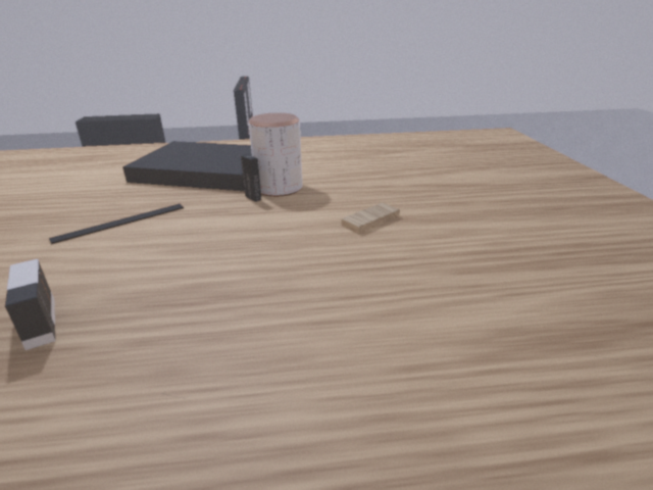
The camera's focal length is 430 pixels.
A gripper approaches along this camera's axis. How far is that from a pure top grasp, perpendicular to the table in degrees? 61
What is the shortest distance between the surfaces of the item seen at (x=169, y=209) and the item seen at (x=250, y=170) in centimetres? 9.0
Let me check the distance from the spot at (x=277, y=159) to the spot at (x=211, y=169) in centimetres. 12.5
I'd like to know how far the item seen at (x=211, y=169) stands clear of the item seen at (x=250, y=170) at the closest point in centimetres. 1.6
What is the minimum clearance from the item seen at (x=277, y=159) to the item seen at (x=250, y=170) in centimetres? 0.9
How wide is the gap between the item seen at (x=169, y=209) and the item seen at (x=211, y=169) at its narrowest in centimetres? 6.7
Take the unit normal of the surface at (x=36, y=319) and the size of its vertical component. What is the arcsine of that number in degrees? 0
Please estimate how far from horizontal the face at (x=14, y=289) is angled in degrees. 0
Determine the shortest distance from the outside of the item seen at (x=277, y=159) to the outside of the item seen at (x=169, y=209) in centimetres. 11.1
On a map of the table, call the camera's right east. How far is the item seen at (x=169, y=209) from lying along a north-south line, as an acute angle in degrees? 53
